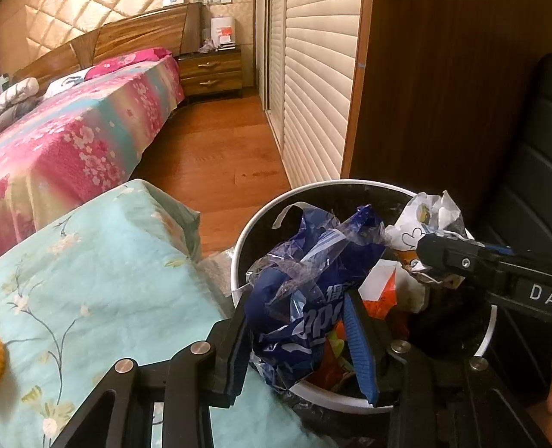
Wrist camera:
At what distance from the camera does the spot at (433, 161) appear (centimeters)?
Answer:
Roughly 34.2 centimeters.
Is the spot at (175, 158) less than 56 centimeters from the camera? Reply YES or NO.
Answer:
NO
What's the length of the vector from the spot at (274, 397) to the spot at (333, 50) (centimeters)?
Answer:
49.8 centimeters or so.
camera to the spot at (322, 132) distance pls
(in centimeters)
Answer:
Roughly 54.5 centimeters.
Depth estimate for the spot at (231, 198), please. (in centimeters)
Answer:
Roughly 94.3 centimeters from the viewpoint.
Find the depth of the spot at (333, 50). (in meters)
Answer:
The camera is 0.400 meters from the spot at (333, 50).
